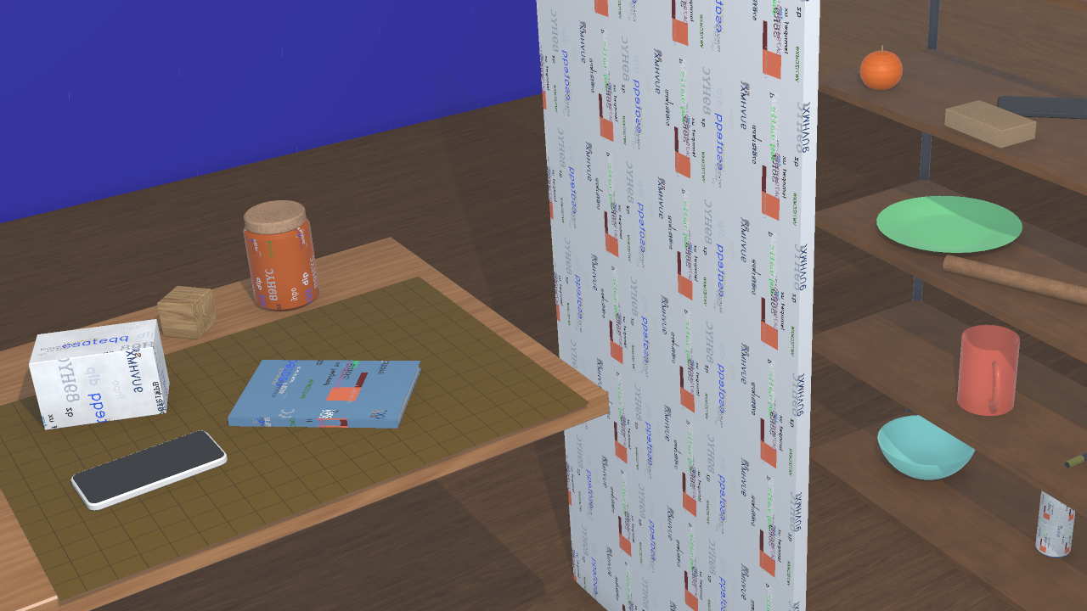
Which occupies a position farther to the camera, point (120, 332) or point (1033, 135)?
point (1033, 135)

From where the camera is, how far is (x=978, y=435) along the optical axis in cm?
222.6

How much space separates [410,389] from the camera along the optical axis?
156.6cm

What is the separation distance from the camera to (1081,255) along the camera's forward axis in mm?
2230

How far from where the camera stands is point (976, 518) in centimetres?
242.7

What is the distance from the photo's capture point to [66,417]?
1538 millimetres

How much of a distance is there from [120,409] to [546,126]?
744mm

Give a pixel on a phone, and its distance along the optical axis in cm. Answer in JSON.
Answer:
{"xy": [148, 470], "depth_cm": 144.2}

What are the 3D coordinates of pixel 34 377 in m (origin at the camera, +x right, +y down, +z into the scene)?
(-0.525, 0.074, 1.511)

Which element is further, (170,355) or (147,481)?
(170,355)

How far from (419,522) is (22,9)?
6.445 feet

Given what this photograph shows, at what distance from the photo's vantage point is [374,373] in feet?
5.197

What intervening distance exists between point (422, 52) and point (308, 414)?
2.925 m

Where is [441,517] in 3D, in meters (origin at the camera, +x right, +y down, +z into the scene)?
(-0.178, 0.368, 2.550)

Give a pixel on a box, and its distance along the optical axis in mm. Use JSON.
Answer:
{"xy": [99, 374], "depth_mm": 1523}

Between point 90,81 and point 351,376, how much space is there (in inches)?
101.27

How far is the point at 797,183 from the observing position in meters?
1.577

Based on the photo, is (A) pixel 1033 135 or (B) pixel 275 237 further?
(A) pixel 1033 135

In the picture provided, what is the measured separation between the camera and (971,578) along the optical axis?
90.86 inches
